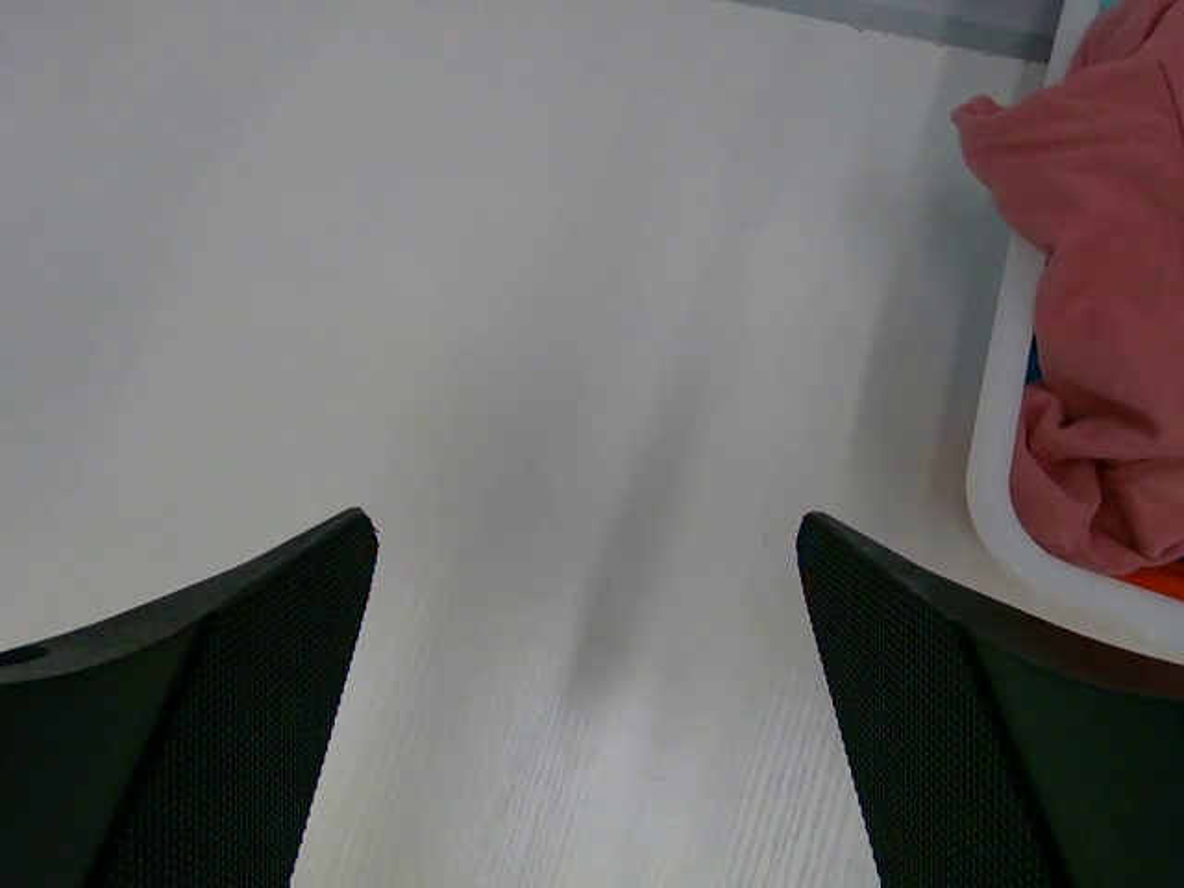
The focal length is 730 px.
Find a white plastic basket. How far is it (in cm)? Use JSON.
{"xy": [1075, 592], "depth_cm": 23.4}
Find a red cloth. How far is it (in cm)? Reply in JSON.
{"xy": [1079, 165], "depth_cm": 23.8}
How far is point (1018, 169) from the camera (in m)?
0.25
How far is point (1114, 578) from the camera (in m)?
0.26
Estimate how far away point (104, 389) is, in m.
0.40
